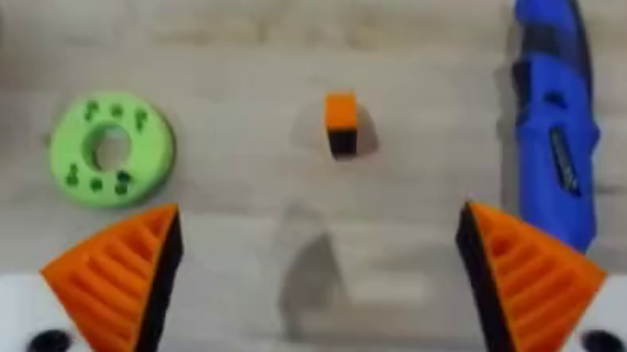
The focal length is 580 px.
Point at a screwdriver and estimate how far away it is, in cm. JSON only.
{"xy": [553, 118], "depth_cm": 39.0}
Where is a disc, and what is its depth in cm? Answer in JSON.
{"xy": [112, 148], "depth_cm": 44.7}
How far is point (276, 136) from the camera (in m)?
0.443
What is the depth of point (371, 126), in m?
0.439
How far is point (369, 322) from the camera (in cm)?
41.4
